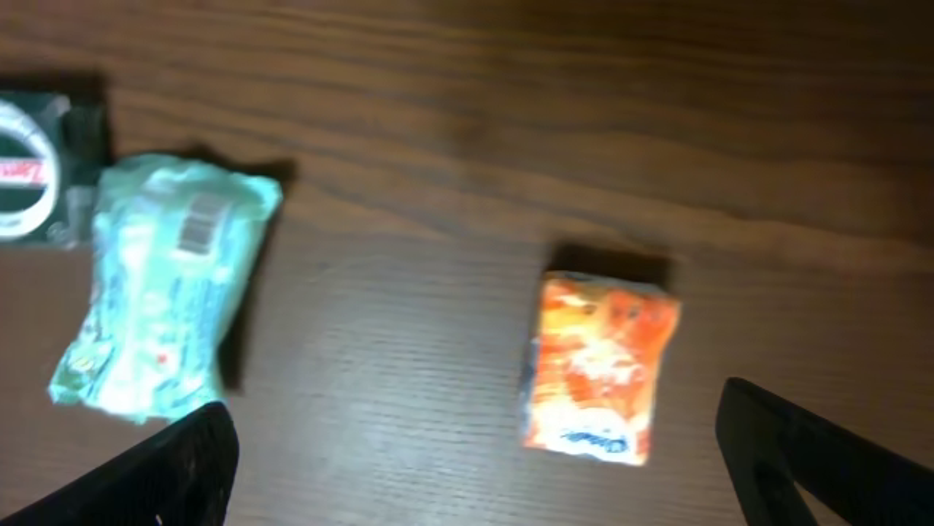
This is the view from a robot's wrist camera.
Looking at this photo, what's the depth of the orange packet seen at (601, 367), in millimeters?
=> 186
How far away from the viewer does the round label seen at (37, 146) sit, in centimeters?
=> 18.9
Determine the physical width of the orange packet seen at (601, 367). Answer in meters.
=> 0.050
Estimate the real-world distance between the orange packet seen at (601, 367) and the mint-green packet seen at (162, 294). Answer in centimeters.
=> 17.8
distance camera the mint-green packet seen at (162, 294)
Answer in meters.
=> 0.190
